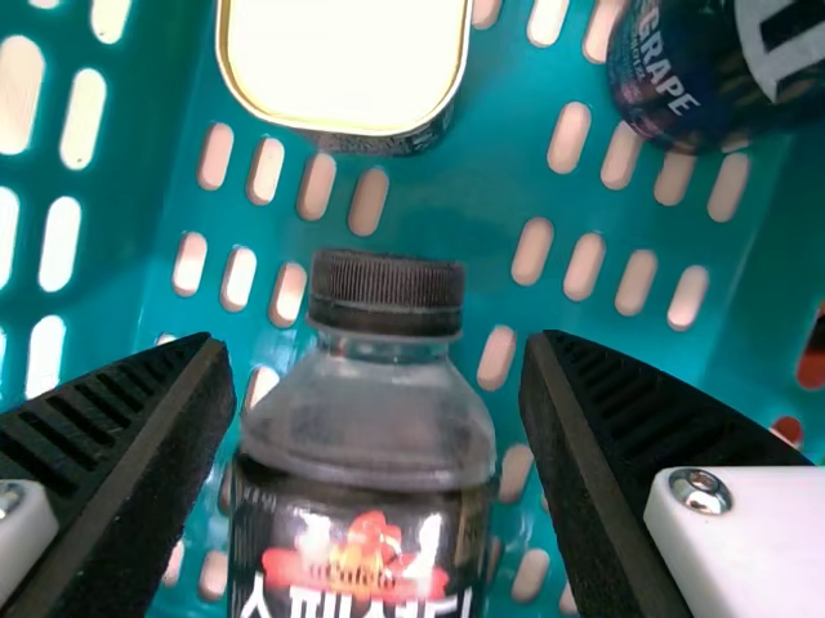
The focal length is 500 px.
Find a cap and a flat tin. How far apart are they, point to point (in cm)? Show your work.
Cap: at (387, 294), depth ≈ 11.2 cm
Flat tin: at (342, 58), depth ≈ 11.2 cm
Difference across the image ≈ 5.4 cm
Depth difference = 11.2 − 11.2 = 0.0 cm
Straight-line distance = √(difference across the image² + depth difference²) = √(5.4² + 0.0²) = 5.4 cm
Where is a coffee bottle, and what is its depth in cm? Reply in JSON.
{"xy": [368, 438], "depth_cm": 10.9}
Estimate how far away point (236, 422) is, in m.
0.18
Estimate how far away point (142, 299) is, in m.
0.17
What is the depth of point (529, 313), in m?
0.17
